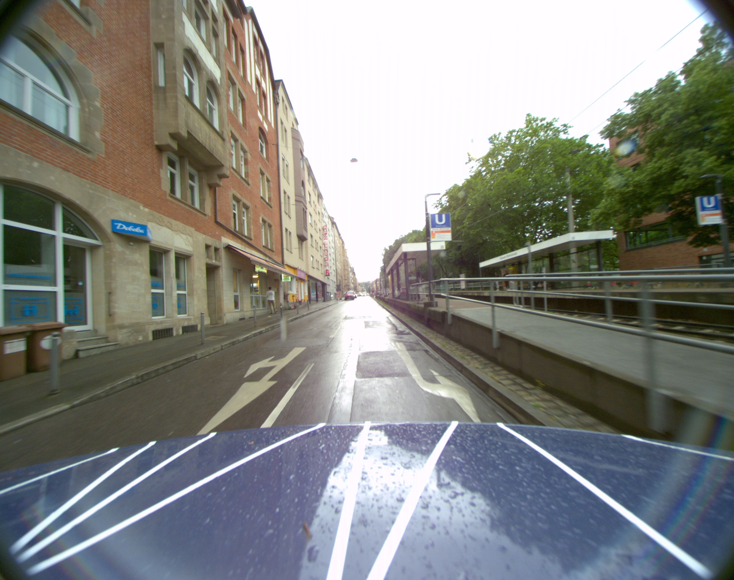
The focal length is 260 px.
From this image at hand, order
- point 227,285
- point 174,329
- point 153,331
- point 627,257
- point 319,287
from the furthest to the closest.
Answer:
point 319,287, point 627,257, point 227,285, point 174,329, point 153,331

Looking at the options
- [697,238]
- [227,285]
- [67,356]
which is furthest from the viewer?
[697,238]

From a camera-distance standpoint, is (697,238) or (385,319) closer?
(385,319)

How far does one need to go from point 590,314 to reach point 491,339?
34.3ft

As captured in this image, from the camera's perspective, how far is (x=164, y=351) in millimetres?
7036

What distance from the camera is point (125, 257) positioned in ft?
24.0

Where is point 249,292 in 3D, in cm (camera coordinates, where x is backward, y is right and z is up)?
(-1496, -691, -1)

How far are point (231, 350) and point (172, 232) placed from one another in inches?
197

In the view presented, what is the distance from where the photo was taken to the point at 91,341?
6.74 metres

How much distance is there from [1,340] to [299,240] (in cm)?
2435

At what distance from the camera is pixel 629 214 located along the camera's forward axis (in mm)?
15347

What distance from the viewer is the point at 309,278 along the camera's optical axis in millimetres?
30915

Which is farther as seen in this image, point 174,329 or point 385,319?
point 385,319

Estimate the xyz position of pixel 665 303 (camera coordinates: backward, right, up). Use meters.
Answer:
(-9.84, 11.35, -0.39)

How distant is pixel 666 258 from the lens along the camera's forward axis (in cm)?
2400

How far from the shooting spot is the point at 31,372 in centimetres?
482

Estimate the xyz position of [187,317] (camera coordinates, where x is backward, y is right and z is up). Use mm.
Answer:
(-9990, -7036, -954)

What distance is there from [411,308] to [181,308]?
30.5 ft

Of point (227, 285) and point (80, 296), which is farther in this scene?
point (227, 285)

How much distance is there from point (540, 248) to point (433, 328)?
11890 millimetres

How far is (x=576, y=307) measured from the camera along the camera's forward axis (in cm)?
1398

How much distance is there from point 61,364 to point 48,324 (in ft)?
3.32

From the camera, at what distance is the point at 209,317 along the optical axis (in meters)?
12.0
